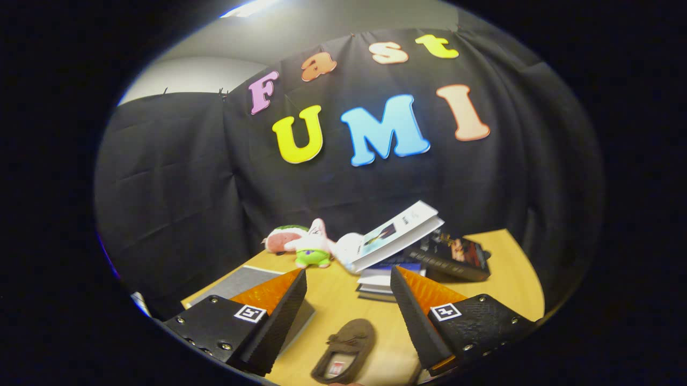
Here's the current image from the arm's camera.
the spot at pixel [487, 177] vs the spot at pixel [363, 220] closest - The spot at pixel [487, 177].
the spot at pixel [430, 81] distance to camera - 56.2 cm.
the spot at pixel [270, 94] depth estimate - 87.6 cm.
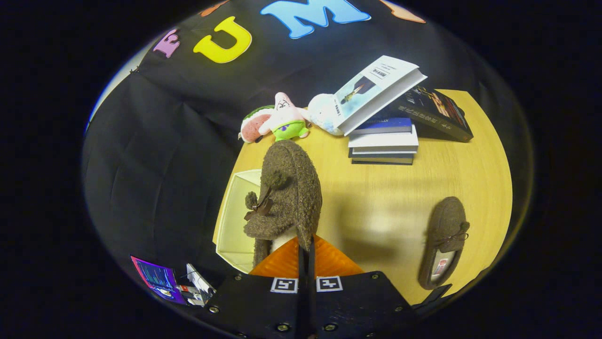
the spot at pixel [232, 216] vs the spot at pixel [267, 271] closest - The spot at pixel [267, 271].
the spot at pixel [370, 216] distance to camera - 32.6 cm.
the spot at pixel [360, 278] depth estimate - 6.3 cm.
